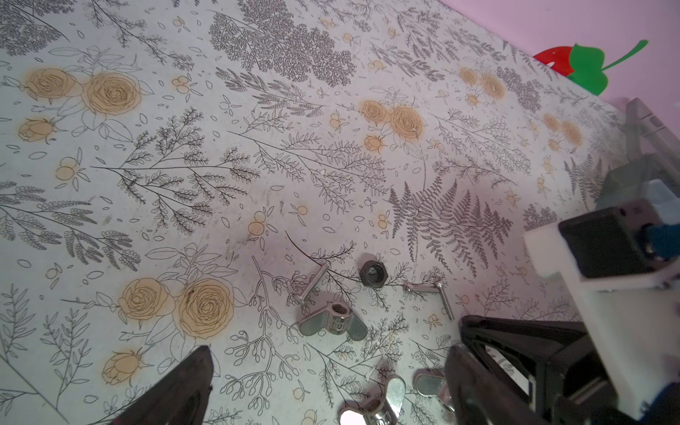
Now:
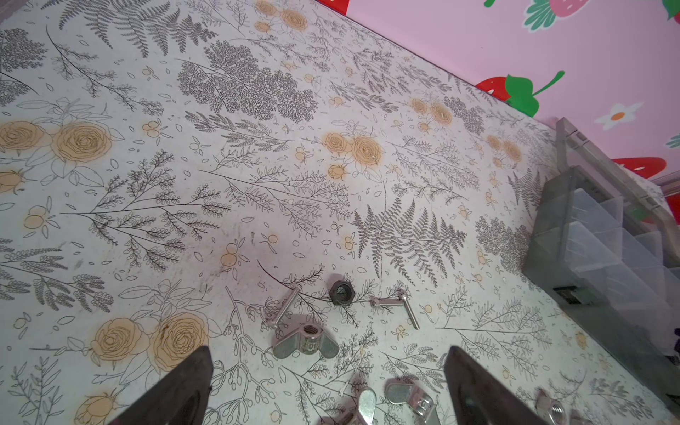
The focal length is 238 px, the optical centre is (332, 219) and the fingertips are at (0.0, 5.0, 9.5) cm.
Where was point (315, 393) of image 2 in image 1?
[340, 375]
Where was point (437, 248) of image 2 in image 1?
[478, 235]
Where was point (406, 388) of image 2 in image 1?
[437, 381]
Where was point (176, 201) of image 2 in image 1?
[204, 163]
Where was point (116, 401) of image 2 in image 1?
[142, 360]
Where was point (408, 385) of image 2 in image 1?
[439, 377]
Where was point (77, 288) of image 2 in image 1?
[105, 243]
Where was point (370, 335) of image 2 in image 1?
[401, 321]
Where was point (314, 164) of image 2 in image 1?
[349, 134]
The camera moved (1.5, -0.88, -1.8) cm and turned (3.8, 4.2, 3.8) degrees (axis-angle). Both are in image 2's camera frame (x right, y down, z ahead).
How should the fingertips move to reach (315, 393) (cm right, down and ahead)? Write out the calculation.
Same point in image 1: (340, 375)
Lens distortion: small
Without the rotation = (340, 375) rotated by (-3.8, -4.2, -3.8) degrees = (334, 398)
Disparity in x = 334 - 315 = 19 px
Pixels from centre = 334 - 332 = 2 px
Depth = (focal length · move right - pixels from centre · move ahead) / disparity = (238 · 1.5 - 2 · (-1.8)) / 19 = (357 - (-3.6)) / 19 = 360.6 / 19 = 19.0 cm
Right of the camera ≈ -1.3 cm
Down from the camera ≈ 12.9 cm
From the fingertips = (right, down, depth) - fingertips = (-1.3, 12.9, 19.0) - (0.0, 5.0, 9.5) = (-1.3, 7.9, 9.5) cm
Between the fingers? no
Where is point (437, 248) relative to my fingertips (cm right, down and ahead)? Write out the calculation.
Same point in image 1: (478, 235)
Lens distortion: small
Without the rotation = (478, 235) rotated by (-3.8, -4.2, -3.8) degrees = (457, 241)
Disparity in x = 457 - 437 = 20 px
Pixels from centre = 457 - 332 = 125 px
Depth = (focal length · move right - pixels from centre · move ahead) / disparity = (238 · 1.5 - 125 · (-1.8)) / 20 = (357 - (-225)) / 20 = 582 / 20 = 29.1 cm
Right of the camera ≈ 12.8 cm
Down from the camera ≈ 3.3 cm
From the fingertips = (right, down, depth) - fingertips = (12.8, 3.3, 29.1) - (0.0, 5.0, 9.5) = (12.8, -1.7, 19.6) cm
Between the fingers? no
